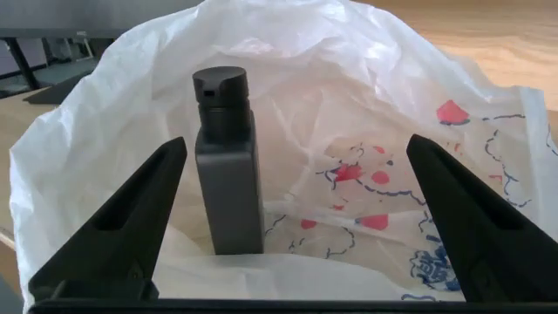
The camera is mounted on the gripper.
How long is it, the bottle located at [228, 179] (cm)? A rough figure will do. 12 cm
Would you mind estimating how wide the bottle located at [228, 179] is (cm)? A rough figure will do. 3 cm
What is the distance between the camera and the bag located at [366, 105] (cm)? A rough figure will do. 28 cm
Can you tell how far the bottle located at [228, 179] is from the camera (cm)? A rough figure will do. 16 cm
